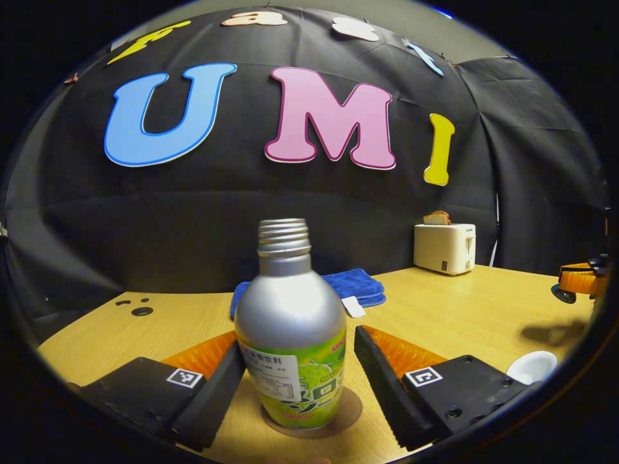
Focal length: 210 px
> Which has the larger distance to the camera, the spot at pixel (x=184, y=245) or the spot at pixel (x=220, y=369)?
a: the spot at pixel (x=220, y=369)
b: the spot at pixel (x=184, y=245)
b
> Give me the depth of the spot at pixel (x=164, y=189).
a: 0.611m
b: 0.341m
b
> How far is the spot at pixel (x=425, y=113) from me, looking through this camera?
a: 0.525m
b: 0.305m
a
